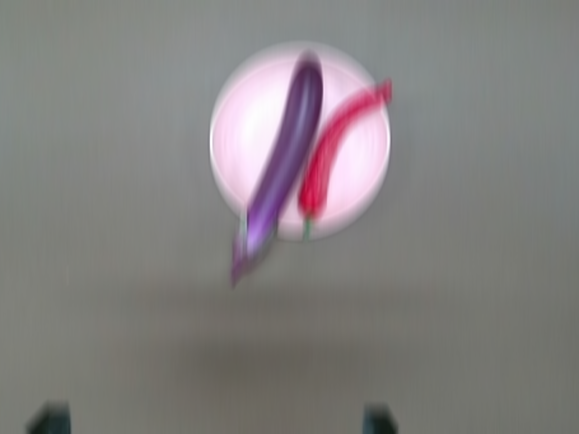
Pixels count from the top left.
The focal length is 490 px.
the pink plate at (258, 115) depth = 556 millimeters
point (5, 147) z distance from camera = 559 millimeters
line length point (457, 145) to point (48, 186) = 474 millimeters
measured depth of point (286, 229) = 565 millimeters
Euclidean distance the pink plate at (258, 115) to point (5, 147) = 302 millimeters
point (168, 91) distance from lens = 556 millimeters
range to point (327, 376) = 595 millimeters
